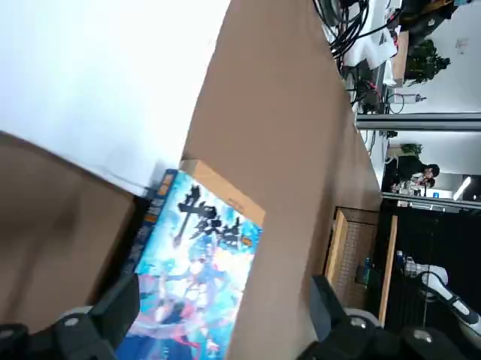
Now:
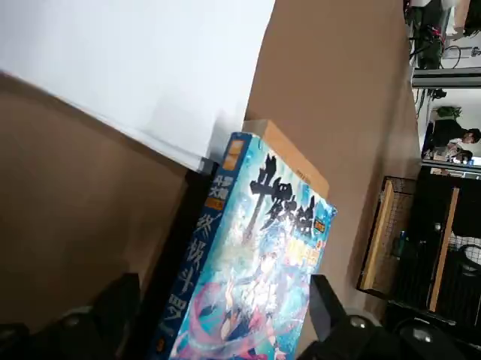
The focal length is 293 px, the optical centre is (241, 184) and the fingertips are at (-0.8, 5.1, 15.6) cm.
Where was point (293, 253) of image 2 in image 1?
[221, 261]
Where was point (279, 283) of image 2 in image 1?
[209, 284]
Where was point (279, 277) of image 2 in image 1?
[208, 279]
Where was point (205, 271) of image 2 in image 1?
[141, 265]
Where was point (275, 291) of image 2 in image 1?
[205, 290]
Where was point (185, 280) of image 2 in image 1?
[126, 272]
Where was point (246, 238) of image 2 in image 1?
[175, 244]
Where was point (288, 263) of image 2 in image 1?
[216, 269]
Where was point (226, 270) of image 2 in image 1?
[159, 267]
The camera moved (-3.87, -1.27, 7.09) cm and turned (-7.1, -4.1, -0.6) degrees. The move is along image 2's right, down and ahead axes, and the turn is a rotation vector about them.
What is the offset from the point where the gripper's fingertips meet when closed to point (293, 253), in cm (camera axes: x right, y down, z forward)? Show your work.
In image 1: (221, 261)
Lens distortion: small
Corrected for the turn = (221, 261) rotated by (7.1, 4.1, 0.6) degrees = (242, 223)
Parallax in x = 242 − 293 = -51 px
Pixels from centre = 242 − 241 = 1 px
Depth = (focal length × move right − pixels from centre × move ahead) ÷ parallax = (293 × (-3.87) − 1 × 7.09) ÷ (-51) = (-1133.91 − 7.09) ÷ (-51) = -1141 ÷ (-51) = 22.4 cm
Right of the camera = (x − centre x) × depth ÷ focal length = (293 − 241) × 22.4 ÷ 293 = 4.0 cm
Down from the camera = (y − centre y) × depth ÷ focal length = (253 − 184) × 22.4 ÷ 293 = 5.3 cm
From the fingertips = (right, down, depth) − fingertips = (4.0, 5.3, 22.4) − (-0.8, 5.1, 15.6) = (4.8, 0.2, 6.8) cm
Between the fingers? no
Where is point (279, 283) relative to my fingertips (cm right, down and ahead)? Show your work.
In image 1: (209, 284)
Lens distortion: small
Corrected for the turn = (209, 284) rotated by (7.1, 4.1, 0.6) degrees = (230, 244)
Parallax in x = 230 − 279 = -49 px
Pixels from centre = 230 − 241 = -11 px
Depth = (focal length × move right − pixels from centre × move ahead) ÷ parallax = (293 × (-3.87) − (-11) × 7.09) ÷ (-49) = (-1133.91 − (-77.99)) ÷ (-49) = -1055.92 ÷ (-49) = 21.5 cm
Right of the camera = (x − centre x) × depth ÷ focal length = (279 − 241) × 21.5 ÷ 293 = 2.8 cm
Down from the camera = (y − centre y) × depth ÷ focal length = (283 − 184) × 21.5 ÷ 293 = 7.3 cm
From the fingertips = (right, down, depth) − fingertips = (2.8, 7.3, 21.5) − (-0.8, 5.1, 15.6) = (3.6, 2.2, 5.9) cm
Between the fingers? no
